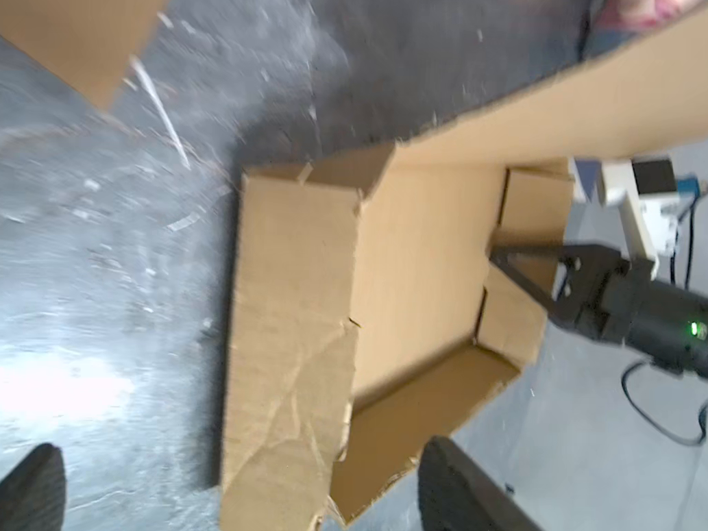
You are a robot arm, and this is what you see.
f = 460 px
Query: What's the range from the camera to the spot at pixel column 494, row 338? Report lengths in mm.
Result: 468 millimetres.
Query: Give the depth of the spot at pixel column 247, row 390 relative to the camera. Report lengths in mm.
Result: 207 millimetres.
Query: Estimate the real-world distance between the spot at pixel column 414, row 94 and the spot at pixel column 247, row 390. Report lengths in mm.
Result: 194 millimetres.
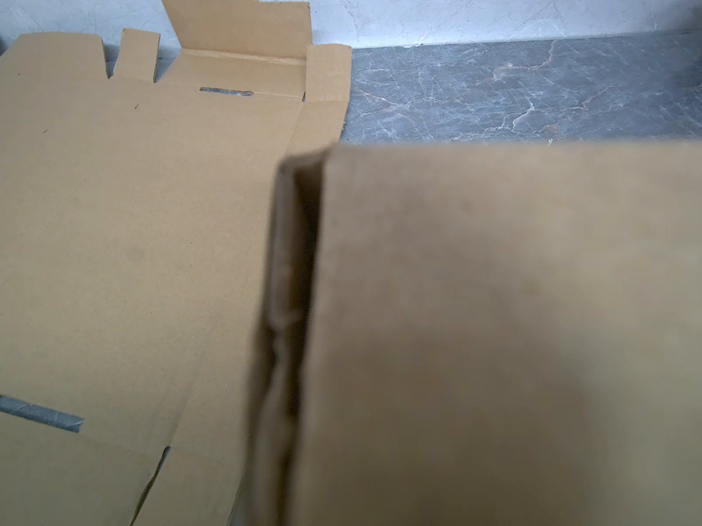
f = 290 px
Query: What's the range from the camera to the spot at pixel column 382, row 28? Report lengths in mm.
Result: 335 millimetres.
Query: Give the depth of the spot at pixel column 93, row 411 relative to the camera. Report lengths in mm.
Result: 161 millimetres.
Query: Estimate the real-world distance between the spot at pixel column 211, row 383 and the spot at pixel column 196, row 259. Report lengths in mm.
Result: 81 millimetres.
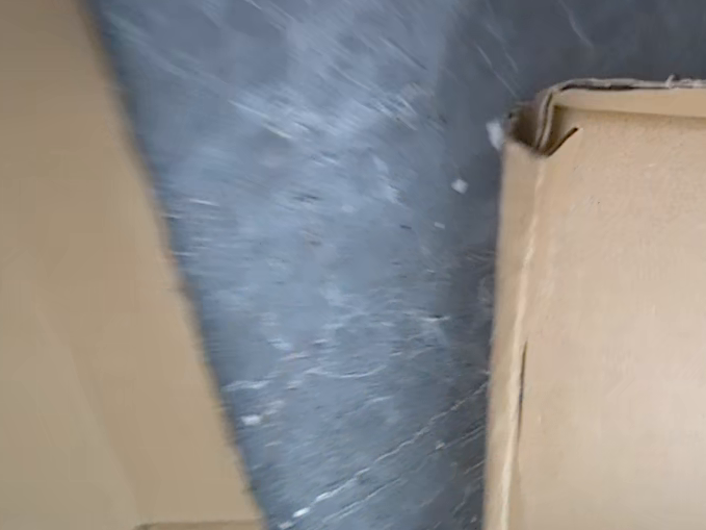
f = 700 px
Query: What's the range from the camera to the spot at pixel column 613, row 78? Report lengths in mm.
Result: 170 millimetres.
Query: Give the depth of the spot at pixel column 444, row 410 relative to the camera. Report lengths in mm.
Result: 209 millimetres.
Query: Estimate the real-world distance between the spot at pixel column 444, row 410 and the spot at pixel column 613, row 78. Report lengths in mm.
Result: 102 millimetres.
